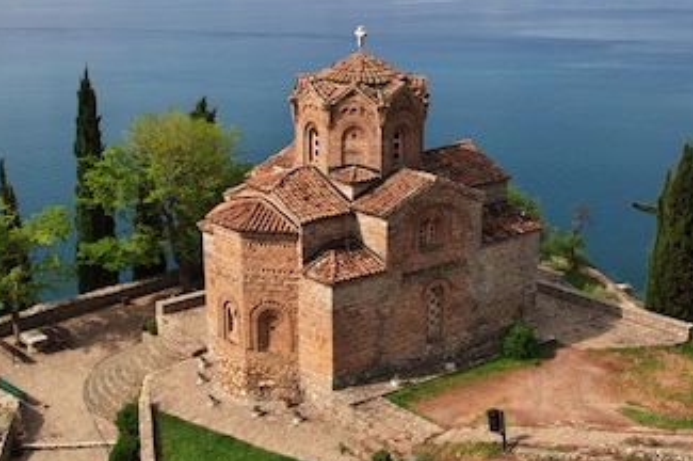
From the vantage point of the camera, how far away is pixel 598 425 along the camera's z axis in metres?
22.2

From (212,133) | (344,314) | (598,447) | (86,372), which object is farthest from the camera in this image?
(212,133)

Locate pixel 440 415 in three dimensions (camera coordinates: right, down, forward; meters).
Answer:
(2.40, 4.68, 23.05)

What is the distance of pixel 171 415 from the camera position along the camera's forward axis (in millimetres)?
23902

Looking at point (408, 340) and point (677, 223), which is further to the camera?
point (677, 223)

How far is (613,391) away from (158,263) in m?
18.1

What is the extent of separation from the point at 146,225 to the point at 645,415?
1915 centimetres

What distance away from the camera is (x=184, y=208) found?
32.8 m

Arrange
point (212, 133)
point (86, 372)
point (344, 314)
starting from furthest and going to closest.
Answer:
point (212, 133) > point (86, 372) > point (344, 314)

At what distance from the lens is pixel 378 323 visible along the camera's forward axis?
2390cm

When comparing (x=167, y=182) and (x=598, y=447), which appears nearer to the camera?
(x=598, y=447)

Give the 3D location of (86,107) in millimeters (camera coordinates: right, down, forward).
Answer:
(-10098, -4778, 34839)

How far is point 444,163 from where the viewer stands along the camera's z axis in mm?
27206

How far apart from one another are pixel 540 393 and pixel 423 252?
192 inches

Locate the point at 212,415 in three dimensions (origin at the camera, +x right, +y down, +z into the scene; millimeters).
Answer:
(-3507, 4808, 23827)

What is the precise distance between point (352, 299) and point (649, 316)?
36.0ft

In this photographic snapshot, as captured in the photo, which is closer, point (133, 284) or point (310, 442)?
point (310, 442)

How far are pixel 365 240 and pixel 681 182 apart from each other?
1445cm

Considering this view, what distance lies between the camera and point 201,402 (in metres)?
24.5

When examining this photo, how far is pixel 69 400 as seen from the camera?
26848 millimetres

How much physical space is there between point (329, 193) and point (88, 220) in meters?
13.6

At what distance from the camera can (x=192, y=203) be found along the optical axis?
108 ft

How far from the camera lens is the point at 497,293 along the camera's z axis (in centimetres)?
2647
